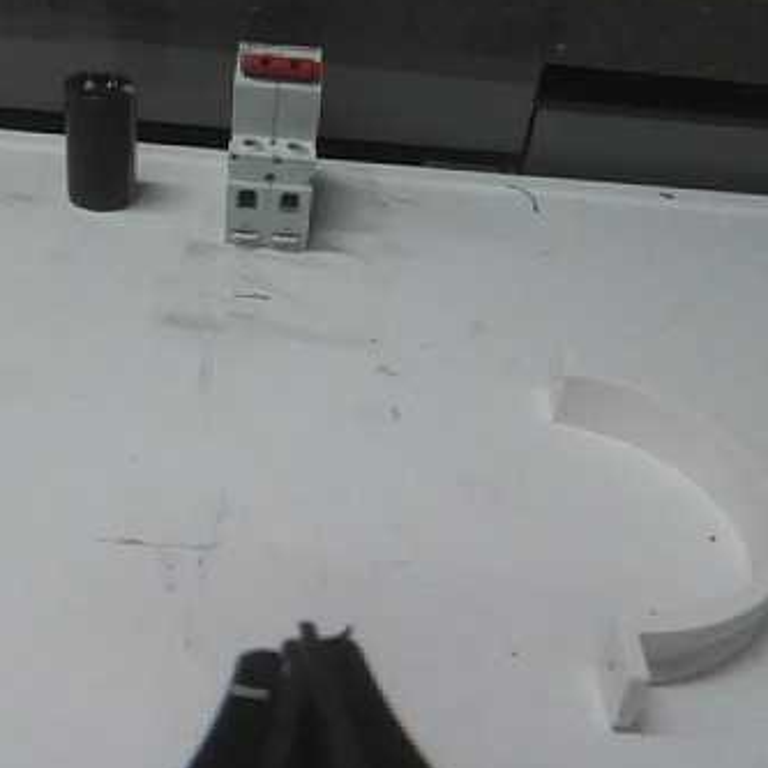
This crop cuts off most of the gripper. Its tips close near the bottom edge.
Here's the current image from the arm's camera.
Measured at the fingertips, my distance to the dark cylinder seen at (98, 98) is 40 centimetres.
